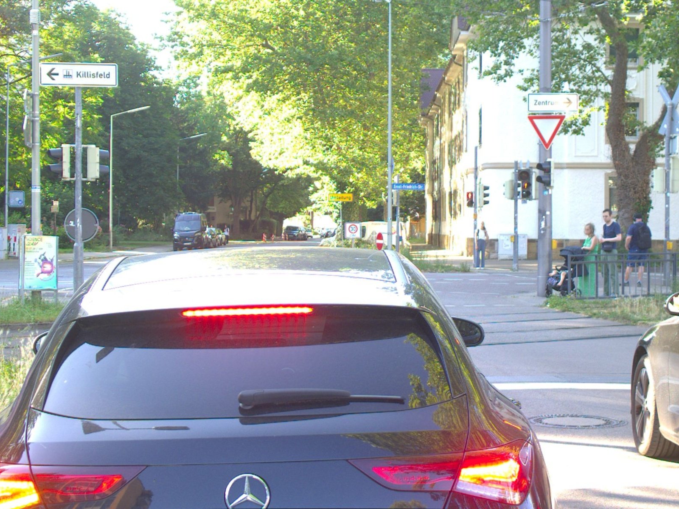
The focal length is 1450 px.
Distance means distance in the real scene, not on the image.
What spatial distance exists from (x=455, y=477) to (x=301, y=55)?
5942 centimetres

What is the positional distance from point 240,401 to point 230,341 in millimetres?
299

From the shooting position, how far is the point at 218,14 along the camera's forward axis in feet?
211

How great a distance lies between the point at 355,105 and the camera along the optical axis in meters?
63.5

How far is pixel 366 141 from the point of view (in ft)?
214

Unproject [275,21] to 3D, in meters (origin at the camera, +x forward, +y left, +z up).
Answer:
(62.03, 2.73, 9.88)

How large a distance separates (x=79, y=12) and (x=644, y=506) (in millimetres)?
60705

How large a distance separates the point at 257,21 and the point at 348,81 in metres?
4.69

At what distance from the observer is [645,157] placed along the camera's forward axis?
46.7 m

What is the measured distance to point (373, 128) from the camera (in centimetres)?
6698

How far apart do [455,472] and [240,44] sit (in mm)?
65071

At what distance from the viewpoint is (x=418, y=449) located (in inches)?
148

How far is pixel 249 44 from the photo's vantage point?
66.8m

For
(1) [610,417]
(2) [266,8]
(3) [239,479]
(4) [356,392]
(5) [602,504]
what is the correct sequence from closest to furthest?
1. (3) [239,479]
2. (4) [356,392]
3. (5) [602,504]
4. (1) [610,417]
5. (2) [266,8]

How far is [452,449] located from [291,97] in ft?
216

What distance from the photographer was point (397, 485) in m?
3.74

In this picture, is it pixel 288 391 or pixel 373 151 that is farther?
pixel 373 151

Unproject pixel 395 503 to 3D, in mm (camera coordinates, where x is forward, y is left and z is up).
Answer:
(3715, -144, -631)

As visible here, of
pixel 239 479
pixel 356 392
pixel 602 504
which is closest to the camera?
pixel 239 479

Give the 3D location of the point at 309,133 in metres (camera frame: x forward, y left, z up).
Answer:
(74.80, 1.55, 6.16)

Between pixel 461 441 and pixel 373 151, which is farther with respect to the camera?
pixel 373 151

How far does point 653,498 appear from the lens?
7.99 metres
